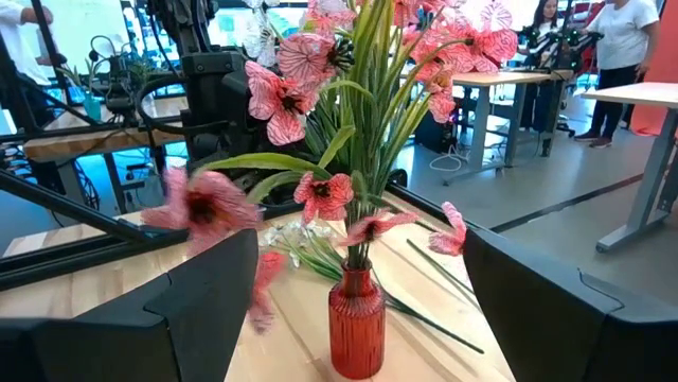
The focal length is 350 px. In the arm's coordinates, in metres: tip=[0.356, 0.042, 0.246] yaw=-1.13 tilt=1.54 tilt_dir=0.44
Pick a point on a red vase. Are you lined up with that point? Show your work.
Red vase: at (356, 296)
Spot straight below the gripper: below the image
Gap right in the image ≈ 0.002 m
Gap up in the image ≈ 0.173 m
Image right, in the arm's axes = (cos(yaw), sin(yaw)) = (cos(-1.13), sin(-1.13)) = (0.427, -0.904)
Image up, in the arm's axes = (-sin(yaw), cos(yaw)) = (0.904, 0.427)
Move = gap right × image right + gap up × image up = 0.002 × (0.427, -0.904) + 0.173 × (0.904, 0.427) = (0.157, 0.072) m
New position = tip + move = (0.356, 0.042) + (0.157, 0.072) = (0.513, 0.114) m
Length of the move = √(0.157² + 0.072²) = 0.173 m
Lined up (within 0.02 m)? 0.173 ≥ 0.02, so no
